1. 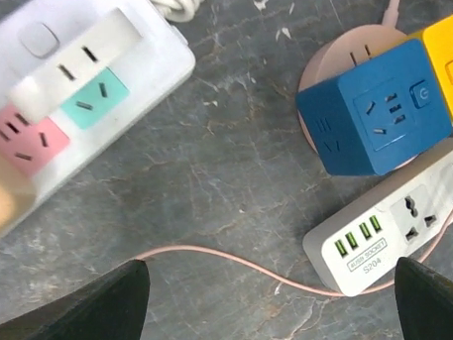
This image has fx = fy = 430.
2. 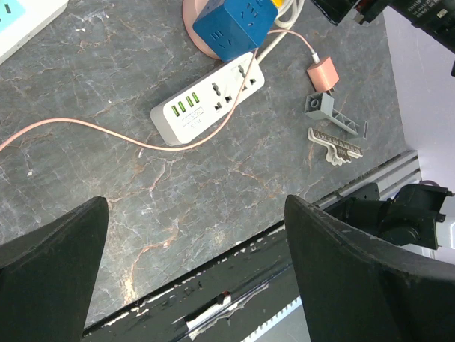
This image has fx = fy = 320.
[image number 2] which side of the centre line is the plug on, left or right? right
